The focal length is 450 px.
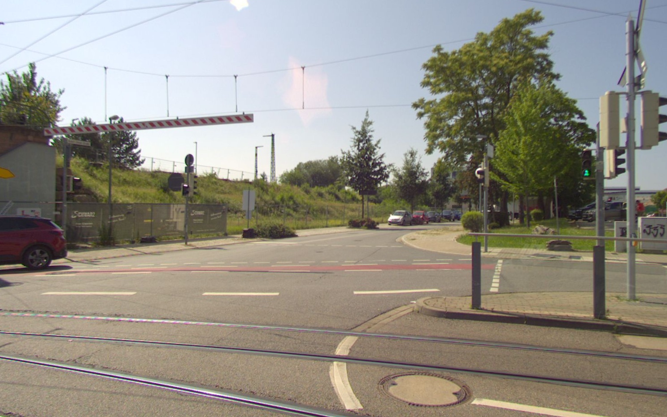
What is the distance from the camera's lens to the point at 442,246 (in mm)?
18562

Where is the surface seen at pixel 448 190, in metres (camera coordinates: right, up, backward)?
(16.91, 2.54, -66.42)

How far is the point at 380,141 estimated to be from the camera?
41405 mm

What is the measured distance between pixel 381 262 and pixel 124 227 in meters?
14.4

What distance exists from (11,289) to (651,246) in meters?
17.3

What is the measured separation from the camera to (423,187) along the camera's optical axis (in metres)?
53.4

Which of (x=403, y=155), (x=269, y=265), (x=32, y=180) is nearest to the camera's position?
(x=269, y=265)

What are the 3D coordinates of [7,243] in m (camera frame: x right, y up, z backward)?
(-9.16, -0.97, -12.26)

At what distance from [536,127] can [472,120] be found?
6.56 m

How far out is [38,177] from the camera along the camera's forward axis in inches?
848

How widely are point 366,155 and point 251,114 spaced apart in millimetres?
27538

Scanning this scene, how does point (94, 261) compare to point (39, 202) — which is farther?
point (39, 202)

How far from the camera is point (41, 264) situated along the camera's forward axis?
12.9m

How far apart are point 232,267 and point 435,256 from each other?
6.59 m

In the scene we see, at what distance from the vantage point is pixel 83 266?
44.5 feet

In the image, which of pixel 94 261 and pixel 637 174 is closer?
pixel 637 174

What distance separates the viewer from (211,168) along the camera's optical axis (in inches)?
2288

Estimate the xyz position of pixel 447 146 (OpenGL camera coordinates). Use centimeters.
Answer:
(775, 410, -3059)

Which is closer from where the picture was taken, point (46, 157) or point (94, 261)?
point (94, 261)

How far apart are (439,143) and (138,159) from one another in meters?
48.8

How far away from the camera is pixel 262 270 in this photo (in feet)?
37.7

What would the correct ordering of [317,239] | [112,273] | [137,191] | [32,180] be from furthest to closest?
1. [137,191]
2. [317,239]
3. [32,180]
4. [112,273]

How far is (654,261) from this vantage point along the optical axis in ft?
41.8
